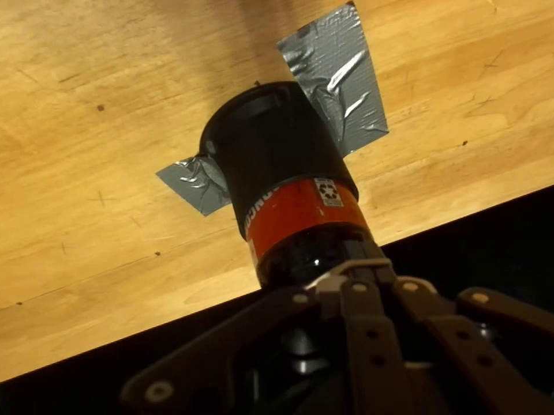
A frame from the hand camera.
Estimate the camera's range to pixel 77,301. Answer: 41.9 centimetres
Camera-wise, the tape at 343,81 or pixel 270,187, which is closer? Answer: pixel 270,187
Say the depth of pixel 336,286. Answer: 13.1 centimetres
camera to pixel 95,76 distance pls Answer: 23.1 centimetres
